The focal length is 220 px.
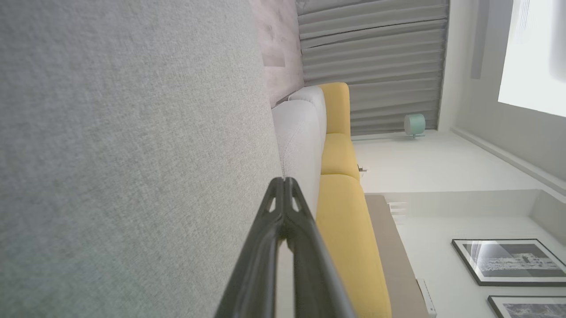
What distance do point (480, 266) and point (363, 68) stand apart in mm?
2928

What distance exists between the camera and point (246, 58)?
31.1 cm

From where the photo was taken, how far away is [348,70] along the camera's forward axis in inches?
132.32

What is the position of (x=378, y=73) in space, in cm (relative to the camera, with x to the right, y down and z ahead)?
(147.4, -146.7, 329.2)

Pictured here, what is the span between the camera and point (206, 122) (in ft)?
0.646

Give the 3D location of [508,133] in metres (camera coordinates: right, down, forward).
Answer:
(2.540, -0.394, 2.298)

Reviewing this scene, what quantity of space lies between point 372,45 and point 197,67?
3.712m

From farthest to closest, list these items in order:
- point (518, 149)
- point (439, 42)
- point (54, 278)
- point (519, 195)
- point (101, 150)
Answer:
point (439, 42) > point (518, 149) > point (519, 195) > point (101, 150) > point (54, 278)

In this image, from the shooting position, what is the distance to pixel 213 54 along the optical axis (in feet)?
0.719

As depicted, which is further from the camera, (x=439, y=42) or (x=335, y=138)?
(x=439, y=42)

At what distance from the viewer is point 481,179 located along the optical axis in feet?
6.325

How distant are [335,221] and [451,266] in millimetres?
1021

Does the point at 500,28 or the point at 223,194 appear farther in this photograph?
the point at 500,28

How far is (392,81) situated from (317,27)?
1416mm

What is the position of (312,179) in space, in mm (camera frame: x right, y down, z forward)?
(141, 53, 1016)

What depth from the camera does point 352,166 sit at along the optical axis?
1.901m

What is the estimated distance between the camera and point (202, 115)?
192 millimetres

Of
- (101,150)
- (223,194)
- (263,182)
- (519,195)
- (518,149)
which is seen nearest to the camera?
(101,150)

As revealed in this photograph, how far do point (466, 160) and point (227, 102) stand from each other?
294.6 centimetres

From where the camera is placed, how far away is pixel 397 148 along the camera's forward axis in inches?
114.86

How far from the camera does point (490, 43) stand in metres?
2.497

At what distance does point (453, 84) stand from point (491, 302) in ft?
10.161

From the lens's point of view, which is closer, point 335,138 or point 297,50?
point 335,138
